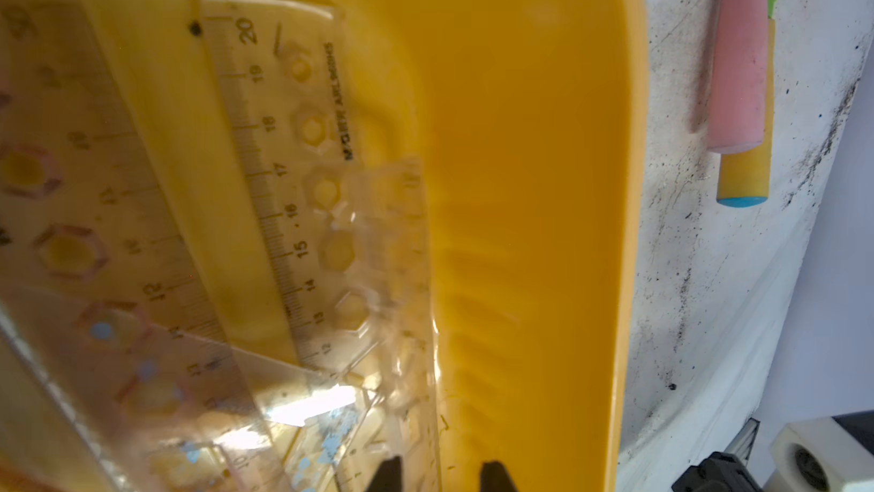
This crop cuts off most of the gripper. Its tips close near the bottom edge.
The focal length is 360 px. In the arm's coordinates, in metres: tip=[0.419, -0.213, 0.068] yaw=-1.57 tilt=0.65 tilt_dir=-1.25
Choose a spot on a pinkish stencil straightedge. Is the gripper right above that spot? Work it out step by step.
Pinkish stencil straightedge: pixel (51, 209)
Spot straight below the gripper: (377, 400)
Error right in the image ≈ -0.066 m
Error up in the image ≈ 0.068 m
Image right, in the arm's axes = (cos(yaw), sin(yaw)) = (cos(-1.57), sin(-1.57)) = (0.001, -1.000)
Image up, in the arm's axes = (-sin(yaw), cos(yaw)) = (1.000, 0.001)
Move = error right * image right + error up * image up = -0.066 * (0.001, -1.000) + 0.068 * (1.000, 0.001) = (0.068, 0.066) m
Goal = tip + move = (0.419, -0.213) + (0.068, 0.066) = (0.487, -0.147) m
Distance to move = sqrt(0.068^2 + 0.066^2) = 0.095 m
Lined up (within 0.02 m)? 0.095 >= 0.02, so no
